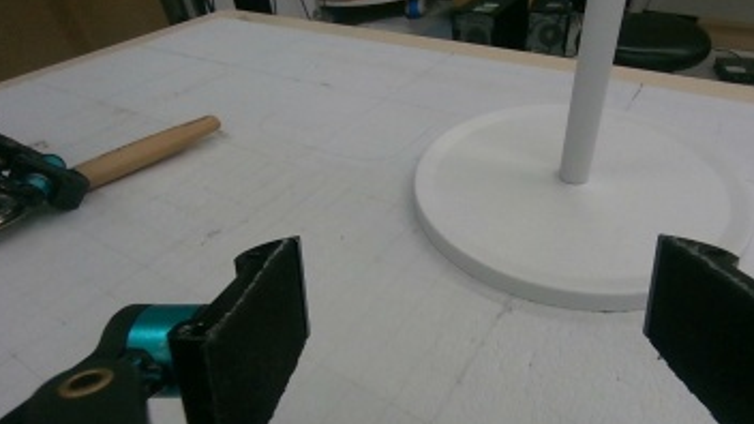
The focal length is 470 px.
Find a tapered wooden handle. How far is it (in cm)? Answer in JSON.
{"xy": [144, 150], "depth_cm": 34.7}
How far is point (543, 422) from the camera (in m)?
0.190
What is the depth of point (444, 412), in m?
0.196
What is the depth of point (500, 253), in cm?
24.9
